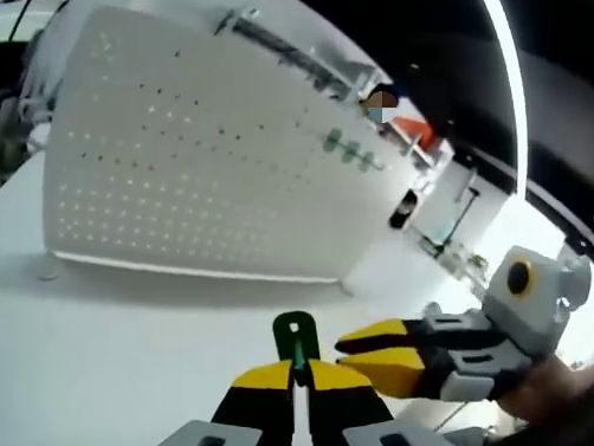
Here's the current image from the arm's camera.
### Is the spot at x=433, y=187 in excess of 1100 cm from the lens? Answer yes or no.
No

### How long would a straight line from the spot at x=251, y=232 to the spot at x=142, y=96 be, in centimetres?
29.2 cm

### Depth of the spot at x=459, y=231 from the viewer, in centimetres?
433.1 cm

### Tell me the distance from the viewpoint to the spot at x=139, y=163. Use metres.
0.285 m

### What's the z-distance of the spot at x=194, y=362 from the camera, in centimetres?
27.7 cm

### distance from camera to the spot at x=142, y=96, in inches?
9.5 in

